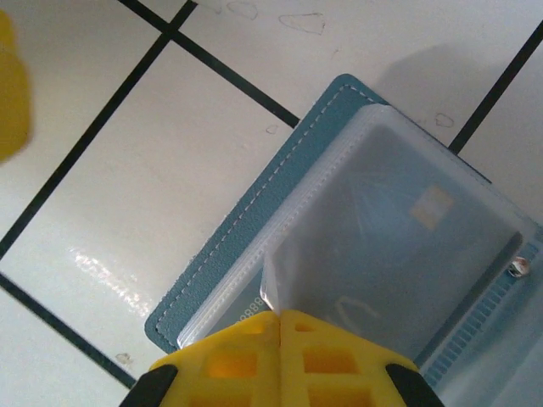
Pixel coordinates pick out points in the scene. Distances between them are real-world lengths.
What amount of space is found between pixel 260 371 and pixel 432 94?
10.0cm

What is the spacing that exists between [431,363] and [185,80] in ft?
0.38

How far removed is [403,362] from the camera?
2.49 inches

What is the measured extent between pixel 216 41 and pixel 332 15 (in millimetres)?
40

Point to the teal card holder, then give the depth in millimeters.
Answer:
(247, 230), 103 millimeters

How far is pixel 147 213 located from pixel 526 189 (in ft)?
0.41

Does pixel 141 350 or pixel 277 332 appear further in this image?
pixel 141 350

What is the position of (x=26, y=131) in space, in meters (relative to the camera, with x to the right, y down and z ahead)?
(-0.082, -0.026, 0.112)

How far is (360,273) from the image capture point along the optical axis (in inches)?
3.79

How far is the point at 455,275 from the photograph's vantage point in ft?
0.31

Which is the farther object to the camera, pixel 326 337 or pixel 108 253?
pixel 108 253

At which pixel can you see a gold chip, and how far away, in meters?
(433, 206), 0.097 meters

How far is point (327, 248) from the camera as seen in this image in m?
0.10

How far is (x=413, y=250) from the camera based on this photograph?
96mm

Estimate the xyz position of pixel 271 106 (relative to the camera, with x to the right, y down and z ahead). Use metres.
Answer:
(0.000, -0.033, 0.111)

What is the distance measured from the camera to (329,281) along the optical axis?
97 mm

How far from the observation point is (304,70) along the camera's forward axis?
0.11 meters

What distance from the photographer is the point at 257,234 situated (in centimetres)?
10.1
